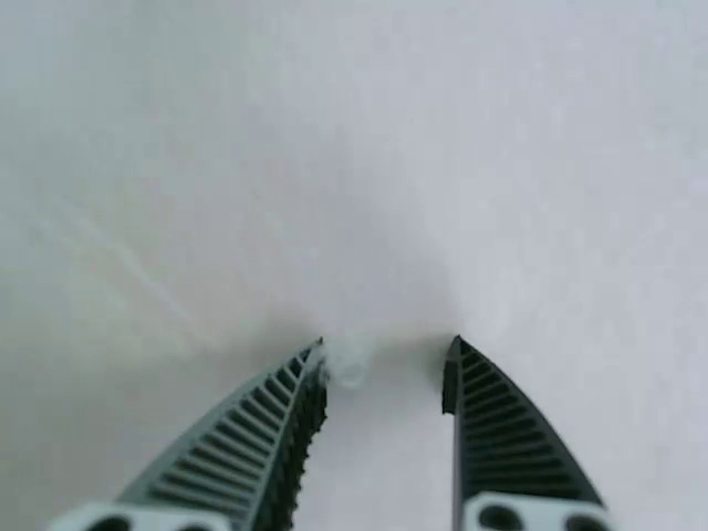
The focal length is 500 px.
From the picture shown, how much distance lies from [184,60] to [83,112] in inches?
1.28

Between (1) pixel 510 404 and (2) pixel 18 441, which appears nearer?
(1) pixel 510 404

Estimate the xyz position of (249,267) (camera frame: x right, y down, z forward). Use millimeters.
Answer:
(-32, 0, 150)

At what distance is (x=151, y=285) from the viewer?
0.490 ft

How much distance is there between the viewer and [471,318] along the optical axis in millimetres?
153

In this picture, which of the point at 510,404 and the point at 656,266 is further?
the point at 656,266

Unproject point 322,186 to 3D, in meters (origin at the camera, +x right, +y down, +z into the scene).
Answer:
(-0.010, -0.024, 0.148)

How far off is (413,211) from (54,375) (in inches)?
4.69

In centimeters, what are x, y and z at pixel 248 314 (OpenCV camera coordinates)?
(-3.2, 1.4, 15.1)

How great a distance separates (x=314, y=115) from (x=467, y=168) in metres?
0.047

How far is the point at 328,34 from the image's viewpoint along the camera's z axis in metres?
0.143

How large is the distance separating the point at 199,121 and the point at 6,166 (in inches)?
2.26

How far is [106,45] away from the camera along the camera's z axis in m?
0.141

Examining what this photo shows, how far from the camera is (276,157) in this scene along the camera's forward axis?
146 mm

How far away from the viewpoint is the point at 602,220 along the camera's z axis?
0.150 meters

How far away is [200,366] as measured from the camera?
6.01 inches

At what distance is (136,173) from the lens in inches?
5.72

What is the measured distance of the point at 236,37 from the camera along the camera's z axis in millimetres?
142

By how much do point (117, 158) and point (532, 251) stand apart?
0.125 meters

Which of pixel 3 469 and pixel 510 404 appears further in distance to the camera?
pixel 3 469

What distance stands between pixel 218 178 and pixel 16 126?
59 millimetres
